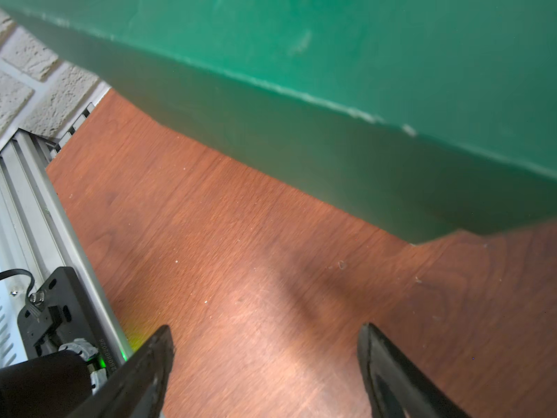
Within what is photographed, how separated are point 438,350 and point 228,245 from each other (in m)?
0.152

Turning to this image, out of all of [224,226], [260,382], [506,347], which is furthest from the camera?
[224,226]

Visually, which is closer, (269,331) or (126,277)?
(269,331)

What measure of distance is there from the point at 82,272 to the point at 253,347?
18.1 centimetres

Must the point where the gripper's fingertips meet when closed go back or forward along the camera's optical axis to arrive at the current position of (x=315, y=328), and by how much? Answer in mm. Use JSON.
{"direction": "forward", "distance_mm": 65}

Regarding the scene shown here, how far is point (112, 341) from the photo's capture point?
0.193m

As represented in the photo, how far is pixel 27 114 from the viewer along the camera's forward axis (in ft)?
0.979

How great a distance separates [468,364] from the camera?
13.7 cm

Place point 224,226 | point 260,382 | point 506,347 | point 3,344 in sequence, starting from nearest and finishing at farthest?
1. point 506,347
2. point 260,382
3. point 224,226
4. point 3,344

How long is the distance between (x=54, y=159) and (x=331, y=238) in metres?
0.339

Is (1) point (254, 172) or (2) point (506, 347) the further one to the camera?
(1) point (254, 172)

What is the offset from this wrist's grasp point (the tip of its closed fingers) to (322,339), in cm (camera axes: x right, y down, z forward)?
(3.2, 3.1, 6.3)

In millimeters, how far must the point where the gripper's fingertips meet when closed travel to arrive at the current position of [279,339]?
79

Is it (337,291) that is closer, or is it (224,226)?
(337,291)

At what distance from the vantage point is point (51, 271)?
0.754 feet

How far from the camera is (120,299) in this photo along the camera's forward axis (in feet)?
0.683

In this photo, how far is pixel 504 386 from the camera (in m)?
0.132

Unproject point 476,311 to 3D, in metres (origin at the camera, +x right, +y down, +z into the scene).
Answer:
(0.114, 0.055, 0.141)

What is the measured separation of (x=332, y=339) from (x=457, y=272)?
86 mm

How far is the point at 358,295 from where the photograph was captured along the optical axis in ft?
0.521

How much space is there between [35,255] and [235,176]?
0.235m

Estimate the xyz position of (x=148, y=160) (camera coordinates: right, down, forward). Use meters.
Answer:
(-0.133, -0.046, 0.235)

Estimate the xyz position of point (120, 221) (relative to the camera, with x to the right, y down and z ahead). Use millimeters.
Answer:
(-158, 11, 228)

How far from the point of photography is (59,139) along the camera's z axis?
32.4cm

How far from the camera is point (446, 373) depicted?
0.456ft

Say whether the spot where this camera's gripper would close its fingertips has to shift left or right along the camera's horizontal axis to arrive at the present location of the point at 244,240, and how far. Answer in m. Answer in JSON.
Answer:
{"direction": "left", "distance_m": 0.025}

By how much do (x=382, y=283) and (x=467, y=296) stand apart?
46mm
